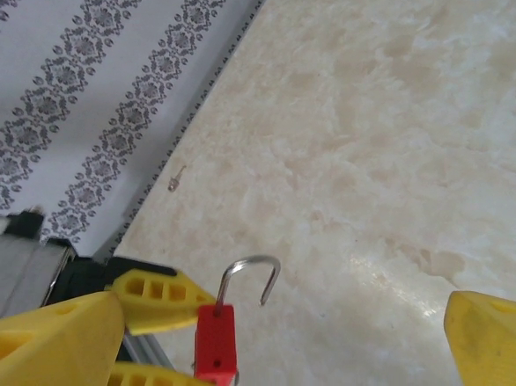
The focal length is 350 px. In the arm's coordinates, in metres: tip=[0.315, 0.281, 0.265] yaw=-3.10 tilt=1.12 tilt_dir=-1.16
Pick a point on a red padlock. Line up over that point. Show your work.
Red padlock: at (216, 346)
Going straight down, the gripper lands at: (473, 359)
Error right in the image ≈ -0.093 m
Error up in the image ≈ 0.001 m
Image right, in the arm's axes = (cos(yaw), sin(yaw)) = (cos(-3.10), sin(-3.10)) = (-0.999, -0.042)
Image up, in the arm's axes = (-sin(yaw), cos(yaw)) = (0.042, -0.999)
Move = error right × image right + error up × image up = -0.093 × (-0.999, -0.042) + 0.001 × (0.042, -0.999) = (0.093, 0.003) m
Goal = tip + move = (0.315, 0.281) + (0.093, 0.003) = (0.408, 0.284) m
Distance to move = √(0.093² + 0.003²) = 0.093 m
Already lined up (within 0.02 m)? 0.093 ≥ 0.02, so no
